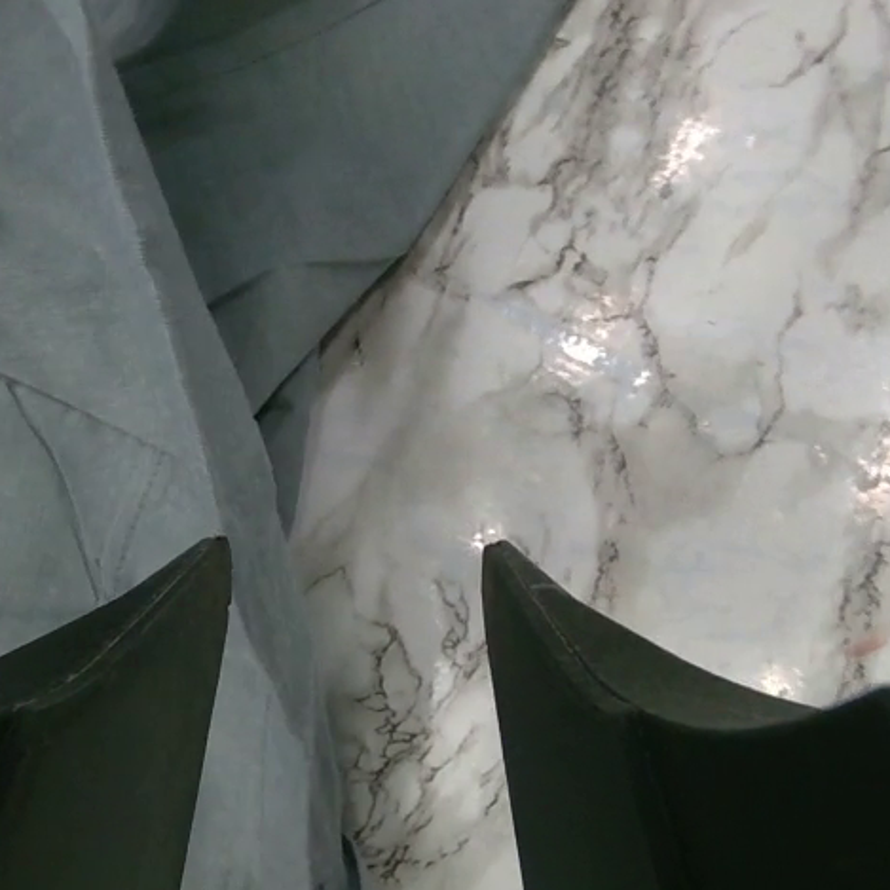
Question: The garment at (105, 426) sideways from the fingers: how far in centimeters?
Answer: Left: 7.4 cm.

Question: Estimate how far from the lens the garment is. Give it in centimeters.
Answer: 21.1 cm.

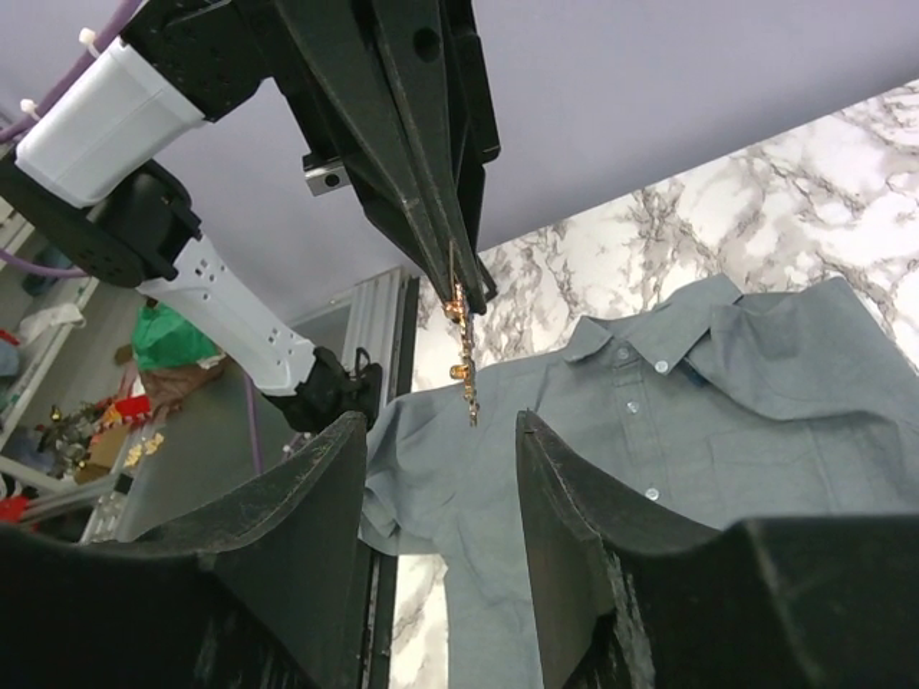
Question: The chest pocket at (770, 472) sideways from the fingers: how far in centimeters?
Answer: Right: 26.3 cm.

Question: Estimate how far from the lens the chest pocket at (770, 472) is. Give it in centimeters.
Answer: 46.5 cm.

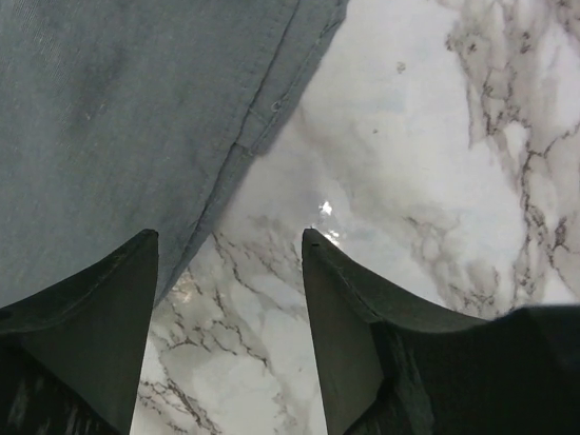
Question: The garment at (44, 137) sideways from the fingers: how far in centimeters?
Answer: Left: 7.7 cm.

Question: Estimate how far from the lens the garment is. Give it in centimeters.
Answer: 17.1 cm.

